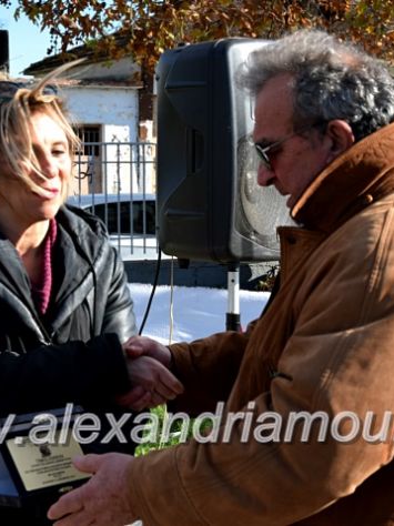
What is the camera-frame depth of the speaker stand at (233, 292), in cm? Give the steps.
Edges: (233, 262), (233, 331)
Actual size across the view ≈ 36.6 cm
Apparent size = 331 − 262 = 69 px
Focal length ≈ 920 px
Distance = focal length × actual size ÷ apparent size = 920 × 36.6 ÷ 69 = 488.0 cm
